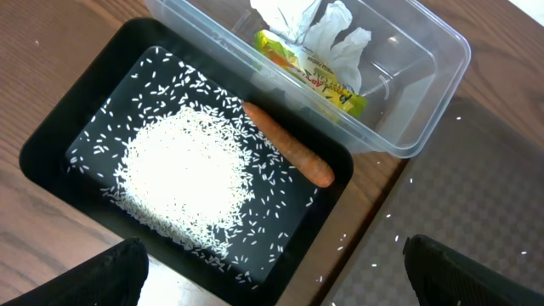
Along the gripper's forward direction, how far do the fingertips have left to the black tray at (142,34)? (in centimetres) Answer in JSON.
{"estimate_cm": 24.1}
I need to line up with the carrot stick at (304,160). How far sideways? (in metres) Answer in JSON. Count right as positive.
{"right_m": 0.033}
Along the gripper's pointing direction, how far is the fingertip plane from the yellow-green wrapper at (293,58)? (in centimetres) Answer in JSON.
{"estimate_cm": 21.3}
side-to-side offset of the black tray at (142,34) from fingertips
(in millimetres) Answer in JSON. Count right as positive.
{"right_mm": -137}
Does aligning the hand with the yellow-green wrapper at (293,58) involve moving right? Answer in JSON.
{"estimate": true}
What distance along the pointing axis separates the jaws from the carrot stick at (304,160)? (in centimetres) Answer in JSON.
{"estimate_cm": 18.8}
